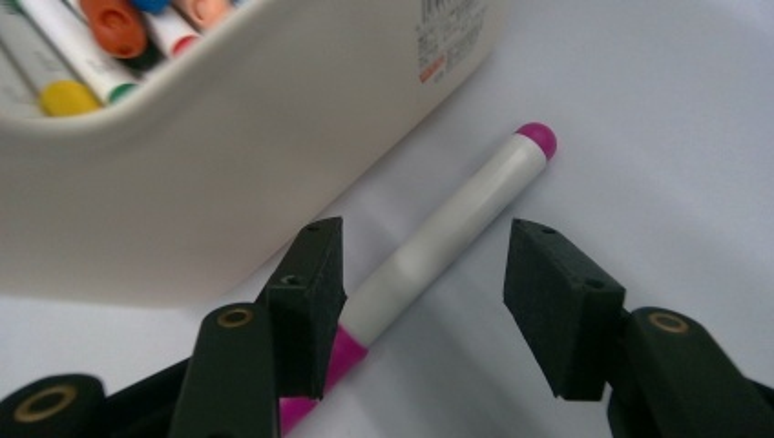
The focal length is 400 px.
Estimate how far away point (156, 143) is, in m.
0.06
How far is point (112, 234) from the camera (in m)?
0.07
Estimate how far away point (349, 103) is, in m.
0.10
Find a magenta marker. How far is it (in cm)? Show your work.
Location: (404, 276)
Edges: (412, 236), (445, 268)
Apparent size = sqrt((445 - 412)^2 + (268 - 236)^2) = 46 px
Actual size ≈ 1.4 cm
Distance from the camera = focal length * actual size / apparent size = 400 * 1.4 / 46 = 12.2 cm
